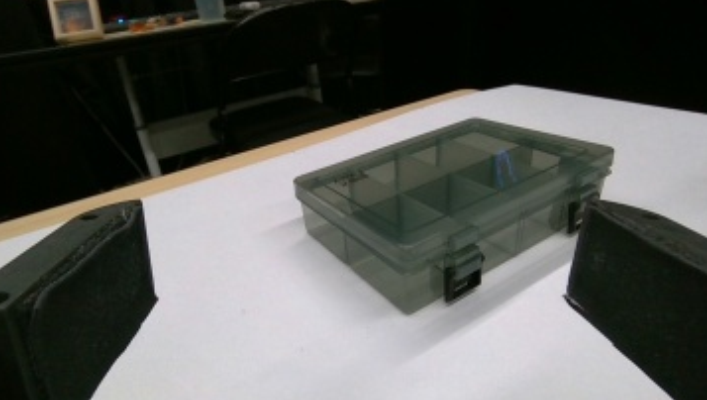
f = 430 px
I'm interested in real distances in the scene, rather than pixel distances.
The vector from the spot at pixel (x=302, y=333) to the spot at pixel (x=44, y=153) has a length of 159 centimeters.
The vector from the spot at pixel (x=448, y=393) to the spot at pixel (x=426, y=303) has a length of 6 centimeters.
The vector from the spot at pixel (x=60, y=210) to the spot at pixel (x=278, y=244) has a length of 28 centimeters.
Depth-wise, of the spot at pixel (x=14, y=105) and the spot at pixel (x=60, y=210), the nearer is the spot at pixel (x=60, y=210).
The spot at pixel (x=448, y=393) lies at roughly 21 centimeters from the camera.
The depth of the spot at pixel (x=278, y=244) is 33 centimeters.
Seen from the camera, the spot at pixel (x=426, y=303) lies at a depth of 26 centimeters.
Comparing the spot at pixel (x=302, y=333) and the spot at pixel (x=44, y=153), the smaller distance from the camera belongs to the spot at pixel (x=302, y=333).
